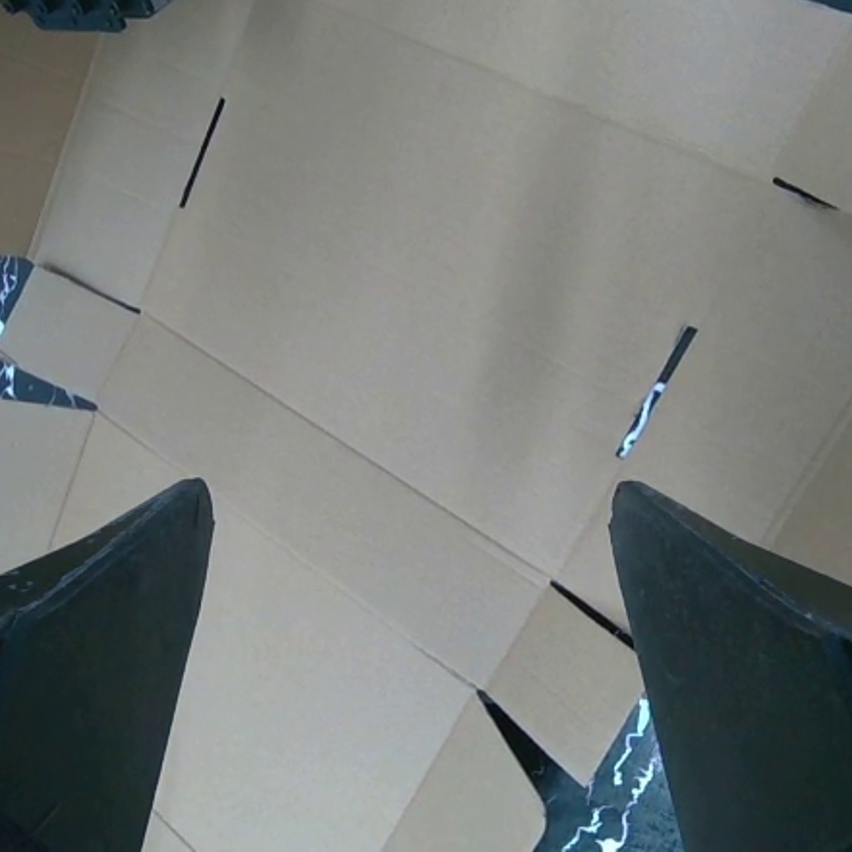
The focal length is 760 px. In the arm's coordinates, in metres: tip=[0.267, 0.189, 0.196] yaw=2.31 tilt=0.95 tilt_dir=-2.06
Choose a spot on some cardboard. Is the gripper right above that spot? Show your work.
Cardboard: at (466, 275)
Spot straight below the gripper: (599, 442)
Gap right in the picture ≈ -0.056 m
Gap up in the picture ≈ 0.073 m
Picture right, in the arm's axes = (cos(yaw), sin(yaw)) = (cos(2.31), sin(2.31)) = (-0.674, 0.739)
Picture up, in the arm's axes = (-sin(yaw), cos(yaw)) = (-0.739, -0.674)
Move = gap right × picture right + gap up × picture up = -0.056 × (-0.674, 0.739) + 0.073 × (-0.739, -0.674) = (-0.016, -0.091) m
New position = tip + move = (0.267, 0.189) + (-0.016, -0.091) = (0.251, 0.098) m
Distance to move = √((-0.016)² + (-0.091)²) = 0.092 m
Lined up (within 0.02 m)? 0.092 ≥ 0.02, so no
